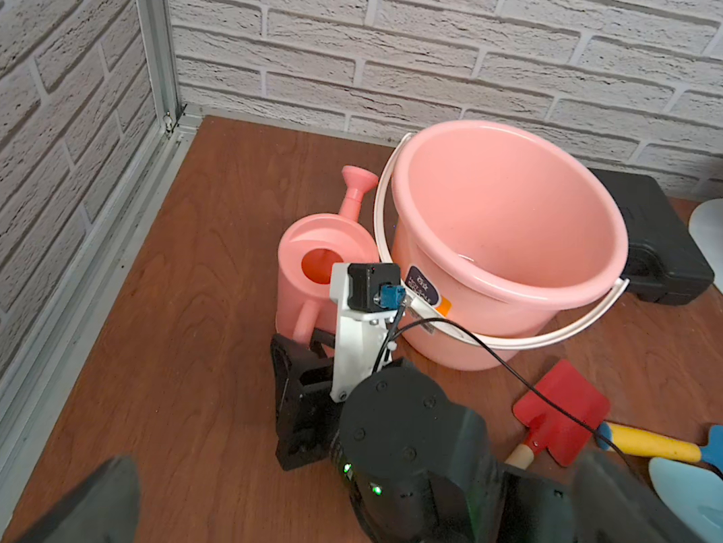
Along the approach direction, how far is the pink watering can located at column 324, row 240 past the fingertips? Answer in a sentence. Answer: For the fingertips to be even with the pink watering can located at column 324, row 240, the arm must advance 318 mm.
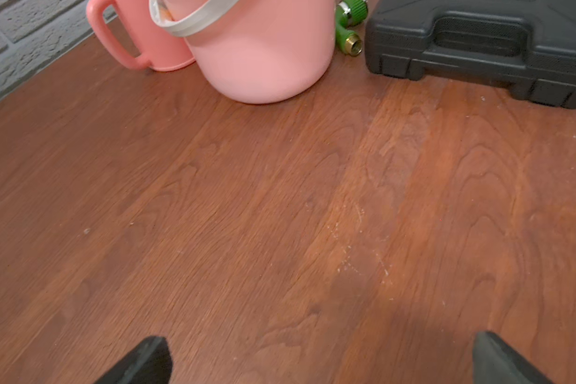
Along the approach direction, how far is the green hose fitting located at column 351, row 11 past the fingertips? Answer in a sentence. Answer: For the fingertips to be even with the green hose fitting located at column 351, row 11, the arm must advance 415 mm.
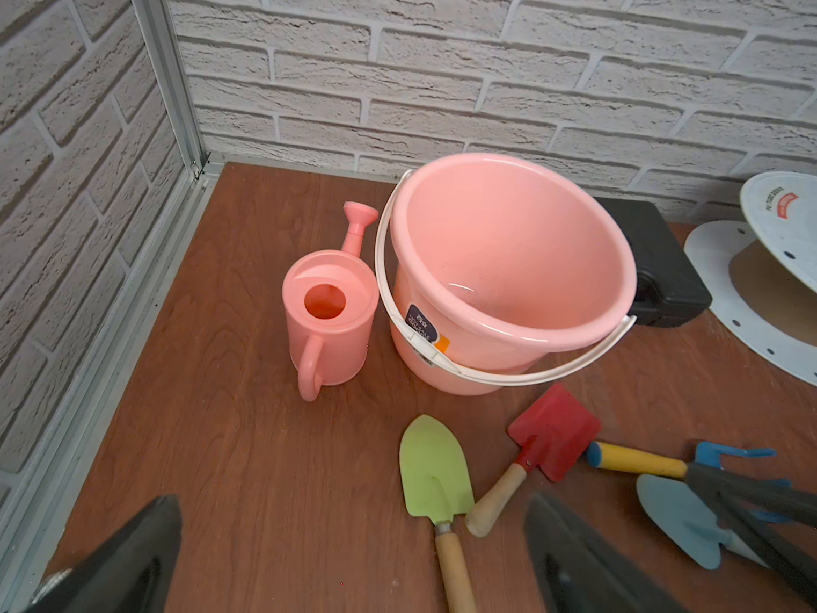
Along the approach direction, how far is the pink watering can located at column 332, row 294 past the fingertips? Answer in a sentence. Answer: For the fingertips to be even with the pink watering can located at column 332, row 294, the arm must advance 270 mm.
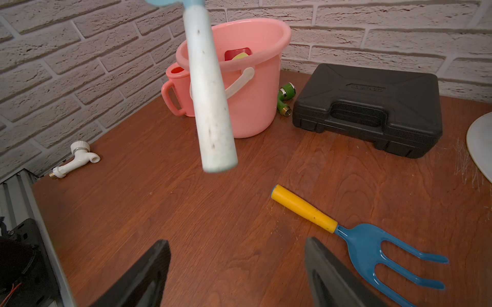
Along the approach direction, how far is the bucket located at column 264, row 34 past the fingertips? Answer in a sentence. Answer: For the fingertips to be even with the bucket located at column 264, row 34, the arm must advance 371 mm.
